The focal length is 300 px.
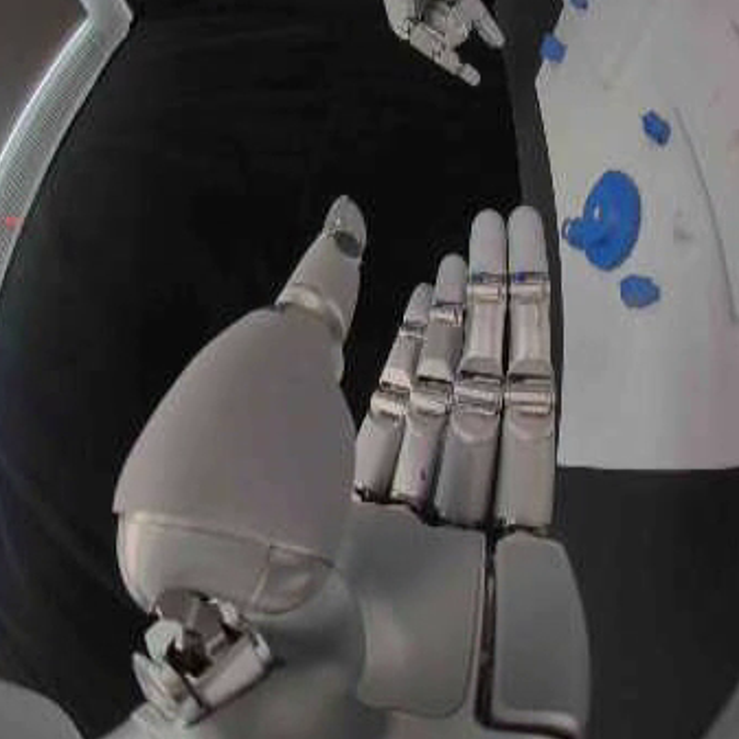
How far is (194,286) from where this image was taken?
0.642 m

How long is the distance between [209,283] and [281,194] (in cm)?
26.7

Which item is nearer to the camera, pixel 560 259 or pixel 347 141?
pixel 560 259

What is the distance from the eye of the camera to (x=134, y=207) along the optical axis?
65.4cm

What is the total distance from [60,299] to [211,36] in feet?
3.349

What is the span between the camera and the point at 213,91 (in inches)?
29.62

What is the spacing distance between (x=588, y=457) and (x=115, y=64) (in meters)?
1.833

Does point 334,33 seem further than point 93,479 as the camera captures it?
Yes

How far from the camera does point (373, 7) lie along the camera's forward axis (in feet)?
2.814

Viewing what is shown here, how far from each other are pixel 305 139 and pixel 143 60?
938mm

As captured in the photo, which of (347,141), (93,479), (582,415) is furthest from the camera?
(347,141)

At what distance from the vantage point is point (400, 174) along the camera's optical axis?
2.395ft

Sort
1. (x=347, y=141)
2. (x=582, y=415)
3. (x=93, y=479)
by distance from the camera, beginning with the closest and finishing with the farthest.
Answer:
(x=582, y=415) → (x=93, y=479) → (x=347, y=141)

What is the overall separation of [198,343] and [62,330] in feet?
1.595

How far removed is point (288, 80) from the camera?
77.7 cm

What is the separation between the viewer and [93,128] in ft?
2.228

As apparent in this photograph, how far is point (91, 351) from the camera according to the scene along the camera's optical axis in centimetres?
57.3

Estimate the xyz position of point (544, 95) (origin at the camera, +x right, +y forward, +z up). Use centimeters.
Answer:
(22.7, 27.6, 25.8)

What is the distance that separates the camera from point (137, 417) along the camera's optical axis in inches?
22.37

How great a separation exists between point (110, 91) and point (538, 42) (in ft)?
4.903

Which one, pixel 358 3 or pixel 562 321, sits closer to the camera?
pixel 562 321

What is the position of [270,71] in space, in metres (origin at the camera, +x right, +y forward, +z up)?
(-0.316, 0.781, 0.814)

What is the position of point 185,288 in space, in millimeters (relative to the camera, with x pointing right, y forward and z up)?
(-451, 638, 154)
